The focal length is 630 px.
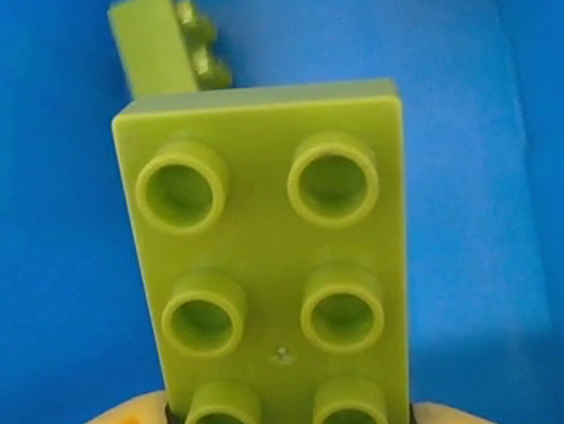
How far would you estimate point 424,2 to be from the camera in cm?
19.4

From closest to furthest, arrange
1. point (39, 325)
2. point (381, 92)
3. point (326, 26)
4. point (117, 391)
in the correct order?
point (381, 92), point (39, 325), point (117, 391), point (326, 26)

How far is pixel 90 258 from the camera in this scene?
0.582 feet

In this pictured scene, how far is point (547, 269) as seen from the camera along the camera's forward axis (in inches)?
7.15

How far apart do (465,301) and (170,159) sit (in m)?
0.14

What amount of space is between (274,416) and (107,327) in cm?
10.7

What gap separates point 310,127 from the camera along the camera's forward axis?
0.235 ft

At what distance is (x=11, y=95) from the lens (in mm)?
155

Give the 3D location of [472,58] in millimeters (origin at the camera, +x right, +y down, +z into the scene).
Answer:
(59, -48, 191)

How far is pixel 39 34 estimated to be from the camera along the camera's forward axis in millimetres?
170

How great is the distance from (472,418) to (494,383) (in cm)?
11.7

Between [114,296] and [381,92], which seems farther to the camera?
[114,296]

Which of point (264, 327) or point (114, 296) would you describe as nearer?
point (264, 327)

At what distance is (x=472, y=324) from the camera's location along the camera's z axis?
0.19 metres

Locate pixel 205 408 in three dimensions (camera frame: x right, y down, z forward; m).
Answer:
(-0.010, 0.025, 0.080)

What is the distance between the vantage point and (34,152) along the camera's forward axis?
161 mm

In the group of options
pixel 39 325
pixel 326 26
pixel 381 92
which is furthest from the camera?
pixel 326 26

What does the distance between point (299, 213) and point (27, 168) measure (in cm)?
10.5

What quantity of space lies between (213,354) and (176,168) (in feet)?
0.08

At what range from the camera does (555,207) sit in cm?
16.3

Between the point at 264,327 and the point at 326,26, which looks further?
the point at 326,26

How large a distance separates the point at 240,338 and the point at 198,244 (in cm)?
1.4

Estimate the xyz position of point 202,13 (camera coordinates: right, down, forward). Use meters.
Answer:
(-0.024, -0.060, 0.189)
